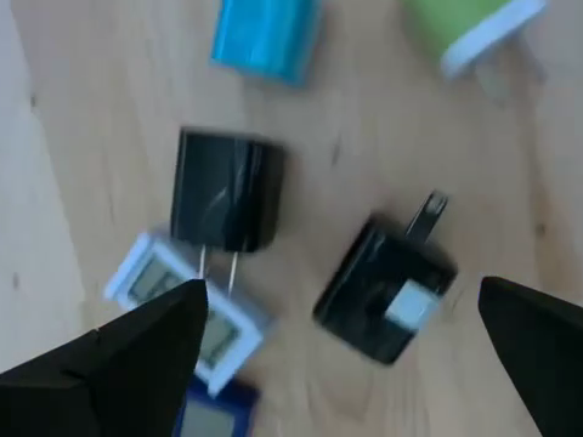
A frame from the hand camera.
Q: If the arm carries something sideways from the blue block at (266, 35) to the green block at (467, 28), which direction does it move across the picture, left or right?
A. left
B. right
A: B. right
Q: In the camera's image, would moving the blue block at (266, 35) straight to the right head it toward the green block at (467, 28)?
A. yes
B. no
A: A. yes
